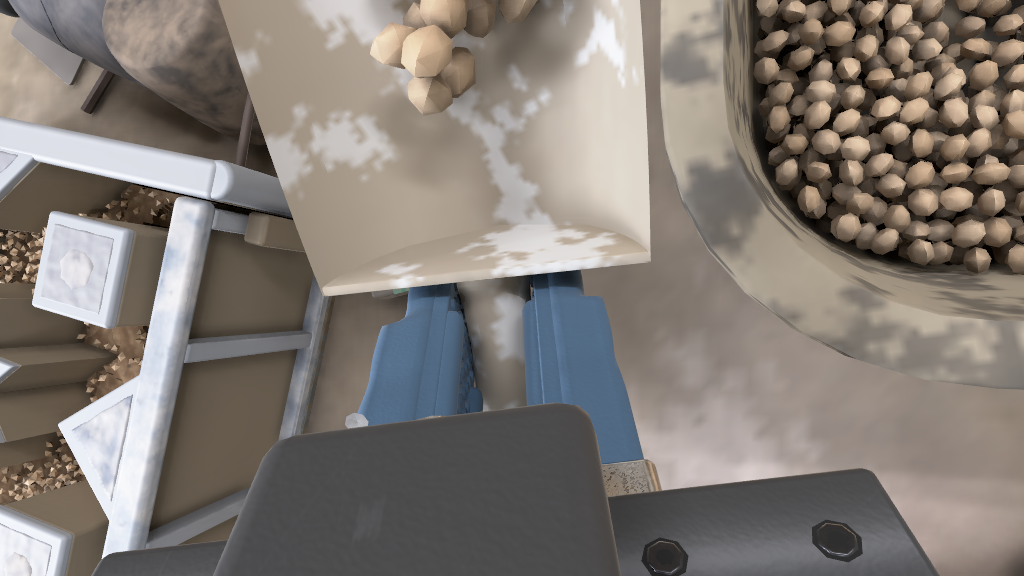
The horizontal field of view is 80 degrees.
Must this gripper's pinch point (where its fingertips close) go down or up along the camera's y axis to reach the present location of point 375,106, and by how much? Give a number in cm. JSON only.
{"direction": "up", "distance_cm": 4.2}

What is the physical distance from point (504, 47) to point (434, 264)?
0.05 m

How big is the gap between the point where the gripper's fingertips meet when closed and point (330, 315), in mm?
194

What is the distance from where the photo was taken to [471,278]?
0.13 meters

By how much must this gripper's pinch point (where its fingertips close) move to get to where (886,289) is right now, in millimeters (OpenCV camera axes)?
(114, 0, 21)

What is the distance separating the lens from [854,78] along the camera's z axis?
0.23 meters

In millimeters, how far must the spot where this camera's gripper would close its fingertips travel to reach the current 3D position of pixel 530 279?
24

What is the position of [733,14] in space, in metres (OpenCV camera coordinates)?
(0.072, -0.089, 0.198)

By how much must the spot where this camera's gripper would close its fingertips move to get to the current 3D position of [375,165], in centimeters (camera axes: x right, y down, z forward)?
(-2.9, -2.9, -1.6)

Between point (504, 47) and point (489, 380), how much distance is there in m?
0.07

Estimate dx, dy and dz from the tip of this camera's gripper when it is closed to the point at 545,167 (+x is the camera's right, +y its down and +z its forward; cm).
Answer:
(1.0, -2.8, -1.7)

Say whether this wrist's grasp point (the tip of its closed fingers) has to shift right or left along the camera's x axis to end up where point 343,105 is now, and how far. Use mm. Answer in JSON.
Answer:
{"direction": "left", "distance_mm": 35}

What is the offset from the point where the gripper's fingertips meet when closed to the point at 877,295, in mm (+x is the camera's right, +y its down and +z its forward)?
(102, 2, 7)

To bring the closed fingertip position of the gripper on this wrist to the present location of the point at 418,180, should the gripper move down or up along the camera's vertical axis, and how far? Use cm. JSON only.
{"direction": "up", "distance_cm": 2.6}

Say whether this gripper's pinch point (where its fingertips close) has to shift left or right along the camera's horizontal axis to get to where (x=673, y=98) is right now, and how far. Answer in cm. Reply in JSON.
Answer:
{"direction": "right", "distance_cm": 5.1}

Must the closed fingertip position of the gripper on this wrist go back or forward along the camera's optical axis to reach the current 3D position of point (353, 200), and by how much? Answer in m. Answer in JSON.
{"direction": "back", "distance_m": 0.019}

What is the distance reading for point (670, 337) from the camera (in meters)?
0.28

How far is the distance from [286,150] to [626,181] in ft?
0.23

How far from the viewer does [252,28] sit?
0.387 feet

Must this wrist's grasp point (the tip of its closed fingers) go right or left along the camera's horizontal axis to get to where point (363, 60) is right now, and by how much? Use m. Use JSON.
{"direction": "left", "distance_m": 0.030}
